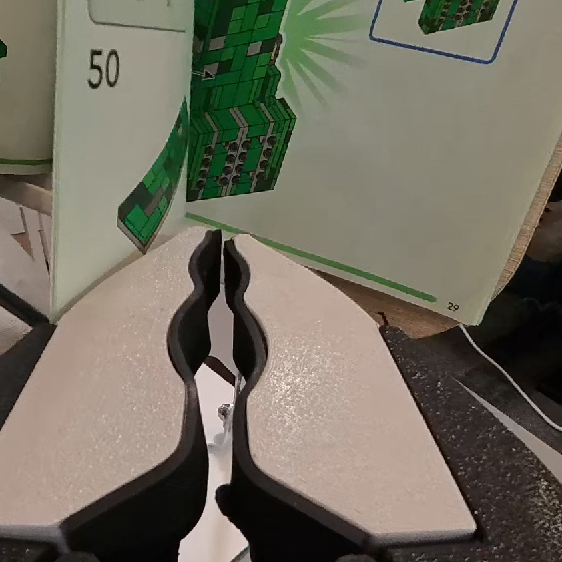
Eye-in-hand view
### I'd like the distance from the camera to the standing page near <128, 26>.
103 mm

### Compared to pixel <179, 507>, how much farther from the lens is pixel <438, 336>?
1733 mm

### At what distance from the camera does pixel <286, 372> appear?
86 mm

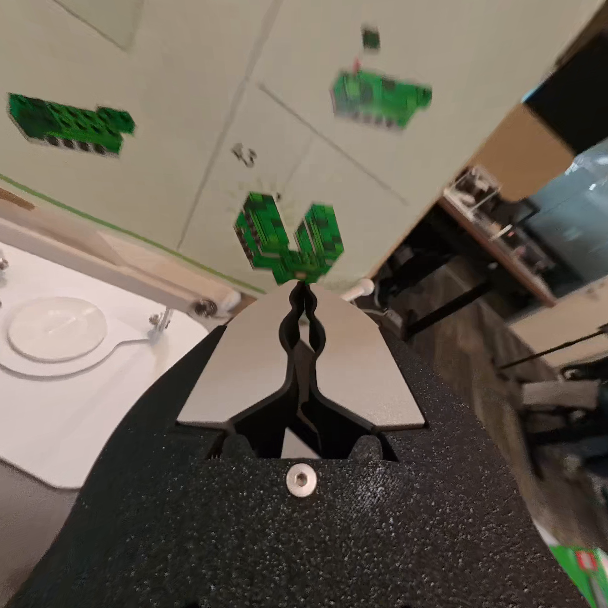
### I'd like the distance from the camera to the upright instruction page near <197, 98>.
94 mm

### Compared to pixel <353, 300>, how much farther from the lens is pixel <492, 321>?
1463 mm

### At what distance from the camera does pixel <319, 94> appear?
97 mm

